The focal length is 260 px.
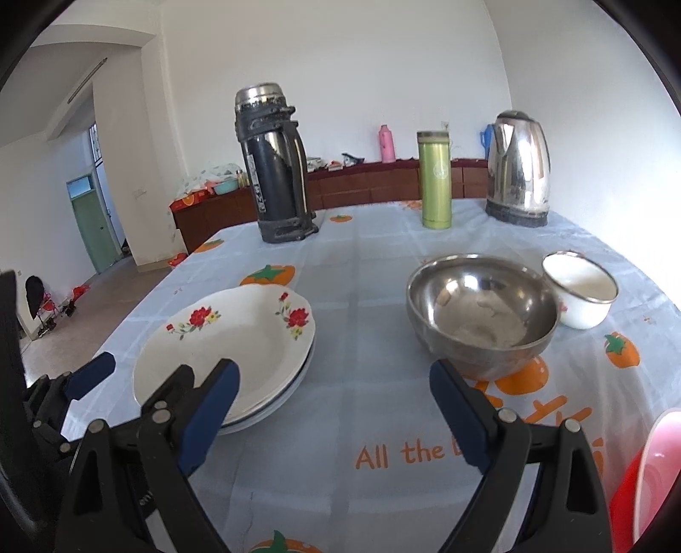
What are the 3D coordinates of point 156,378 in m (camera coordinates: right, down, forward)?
(-0.166, 0.082, 0.195)

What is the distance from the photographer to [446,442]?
14.0 cm

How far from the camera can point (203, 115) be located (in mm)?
2088

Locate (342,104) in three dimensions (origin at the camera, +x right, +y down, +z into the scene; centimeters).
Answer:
(8.9, -173.8, 197.4)

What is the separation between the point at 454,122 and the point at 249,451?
2.742 metres

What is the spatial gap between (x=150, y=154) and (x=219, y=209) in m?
1.484

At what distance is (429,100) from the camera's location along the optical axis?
1.830 meters

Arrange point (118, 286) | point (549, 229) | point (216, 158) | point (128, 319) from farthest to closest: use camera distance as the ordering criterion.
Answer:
point (118, 286), point (216, 158), point (549, 229), point (128, 319)

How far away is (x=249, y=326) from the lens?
26.8cm

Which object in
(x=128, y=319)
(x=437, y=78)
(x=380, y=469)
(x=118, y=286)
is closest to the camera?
(x=380, y=469)

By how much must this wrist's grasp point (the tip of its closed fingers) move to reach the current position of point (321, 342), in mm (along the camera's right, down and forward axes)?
(-12, 13, 121)

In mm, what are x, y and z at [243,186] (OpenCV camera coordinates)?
(-868, -1019, 2281)

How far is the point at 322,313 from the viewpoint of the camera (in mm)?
291

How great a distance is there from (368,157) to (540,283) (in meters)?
2.413

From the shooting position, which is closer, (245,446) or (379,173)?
(245,446)

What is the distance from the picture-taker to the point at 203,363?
0.231m

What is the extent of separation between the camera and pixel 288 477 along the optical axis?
0.138 meters

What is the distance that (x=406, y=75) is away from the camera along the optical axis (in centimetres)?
172.7

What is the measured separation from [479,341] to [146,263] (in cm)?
418.8

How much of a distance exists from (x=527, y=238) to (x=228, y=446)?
528 mm

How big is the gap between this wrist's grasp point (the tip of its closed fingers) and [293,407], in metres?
0.086

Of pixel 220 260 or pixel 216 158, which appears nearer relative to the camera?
pixel 220 260

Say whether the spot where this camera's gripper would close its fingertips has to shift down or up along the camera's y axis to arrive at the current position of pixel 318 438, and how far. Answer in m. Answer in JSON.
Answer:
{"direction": "down", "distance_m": 0.067}

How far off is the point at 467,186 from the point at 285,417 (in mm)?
2284

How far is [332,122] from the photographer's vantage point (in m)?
2.081

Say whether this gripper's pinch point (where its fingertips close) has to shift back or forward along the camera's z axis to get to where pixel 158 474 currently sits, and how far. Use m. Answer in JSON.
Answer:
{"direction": "back", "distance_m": 0.086}

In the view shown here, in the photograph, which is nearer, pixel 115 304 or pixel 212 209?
pixel 212 209
